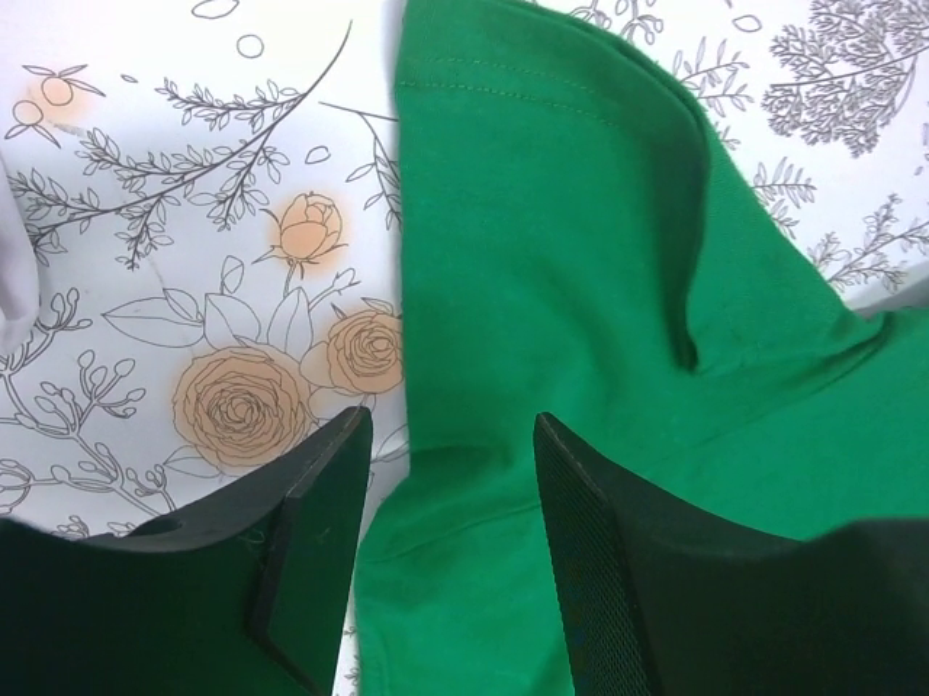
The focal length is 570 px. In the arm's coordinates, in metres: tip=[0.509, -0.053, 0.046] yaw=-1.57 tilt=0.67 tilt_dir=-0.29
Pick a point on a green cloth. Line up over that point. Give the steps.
Green cloth: pixel (601, 279)
Where the gripper would land: (429, 391)
Offset right in the picture ~ 0.053 m
Offset up in the picture ~ 0.034 m
Picture right, in the arm's axes = (cos(yaw), sin(yaw)) = (cos(-1.57), sin(-1.57)) = (0.001, -1.000)
Picture up, in the arm's axes = (-sin(yaw), cos(yaw)) = (1.000, 0.001)
Move = offset right * picture right + offset up * picture up = 0.053 * (0.001, -1.000) + 0.034 * (1.000, 0.001) = (0.034, -0.053) m
Target = tip + move = (0.509, -0.053) + (0.034, -0.053) = (0.543, -0.106) m
Distance to move = sqrt(0.034**2 + (-0.053)**2) = 0.063 m
Lined up to begin with (within 0.02 m)? 0.063 >= 0.02, so no
